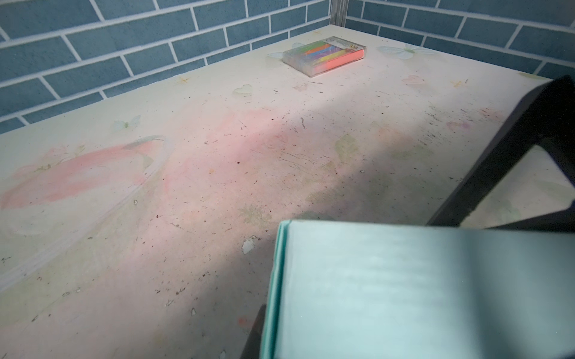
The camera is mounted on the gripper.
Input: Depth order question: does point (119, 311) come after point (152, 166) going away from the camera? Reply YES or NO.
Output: NO
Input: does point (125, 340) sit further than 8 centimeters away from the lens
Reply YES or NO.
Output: YES
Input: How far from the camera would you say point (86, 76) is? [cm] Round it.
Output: 37 centimeters
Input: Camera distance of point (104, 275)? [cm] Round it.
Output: 17 centimeters
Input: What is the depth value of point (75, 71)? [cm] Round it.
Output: 36 centimeters
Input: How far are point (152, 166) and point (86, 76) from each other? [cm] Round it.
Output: 28 centimeters
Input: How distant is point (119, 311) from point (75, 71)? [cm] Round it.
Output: 42 centimeters
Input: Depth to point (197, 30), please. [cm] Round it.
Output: 43 centimeters
